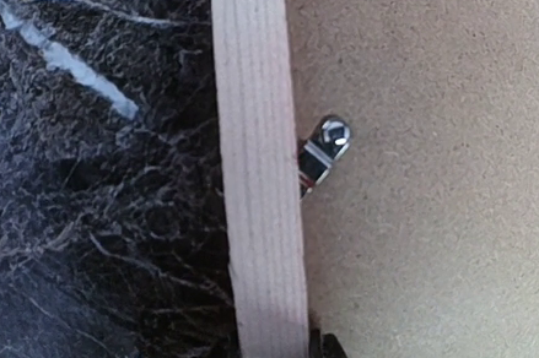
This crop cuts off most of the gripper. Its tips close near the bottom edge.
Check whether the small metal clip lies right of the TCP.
yes
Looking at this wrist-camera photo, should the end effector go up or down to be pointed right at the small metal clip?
up
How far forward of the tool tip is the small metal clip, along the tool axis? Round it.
1 in
